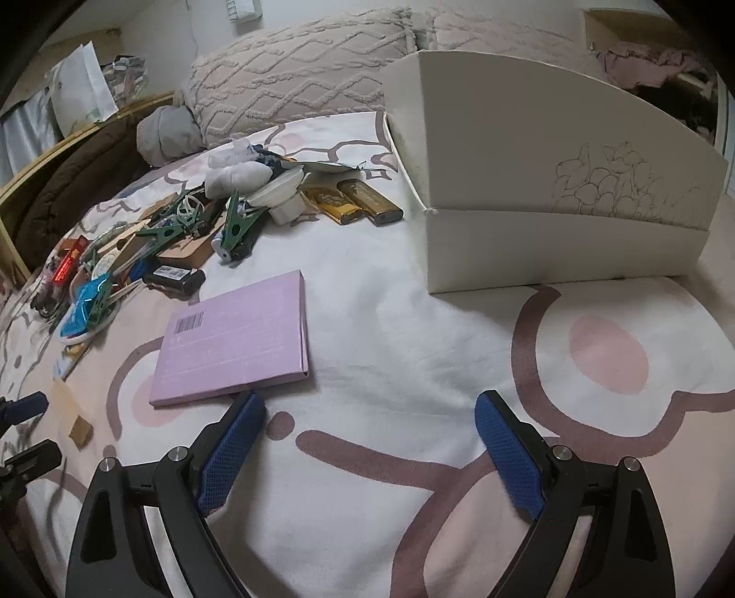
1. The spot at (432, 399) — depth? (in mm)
103
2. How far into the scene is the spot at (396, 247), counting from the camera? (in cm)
17.4
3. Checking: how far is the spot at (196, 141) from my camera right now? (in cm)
66.8
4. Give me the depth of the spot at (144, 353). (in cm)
14.0
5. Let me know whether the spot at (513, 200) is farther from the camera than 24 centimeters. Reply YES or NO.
NO.
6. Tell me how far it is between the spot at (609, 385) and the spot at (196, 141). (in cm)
107.5
